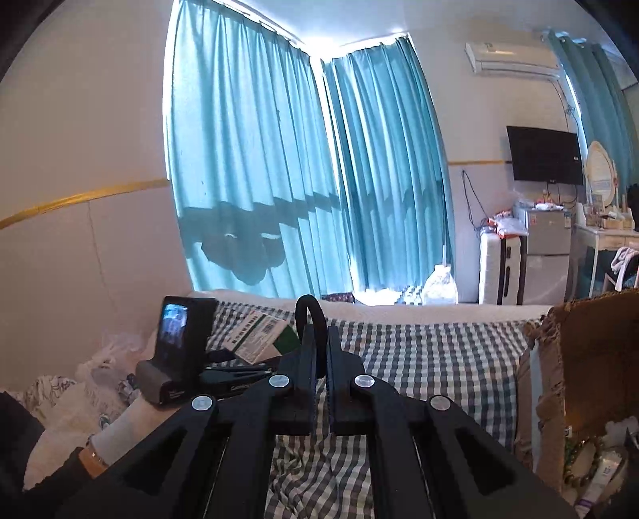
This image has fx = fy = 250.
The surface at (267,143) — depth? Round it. 128cm
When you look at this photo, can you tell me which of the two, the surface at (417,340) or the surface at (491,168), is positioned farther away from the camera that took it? the surface at (491,168)
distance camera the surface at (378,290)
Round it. 232cm
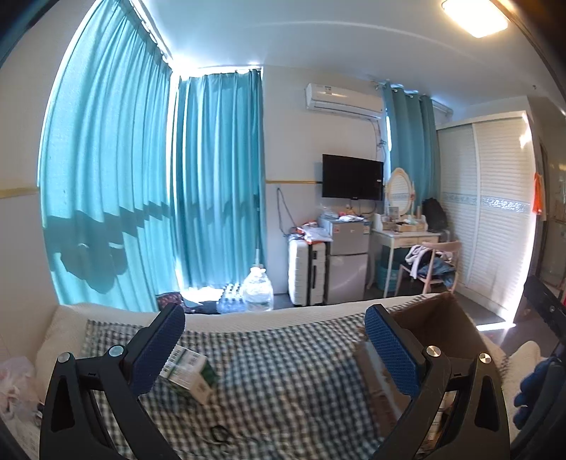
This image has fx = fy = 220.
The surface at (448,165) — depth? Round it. 200cm
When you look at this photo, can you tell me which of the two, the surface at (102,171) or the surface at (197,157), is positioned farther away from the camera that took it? the surface at (197,157)
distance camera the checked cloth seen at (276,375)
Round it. 39cm
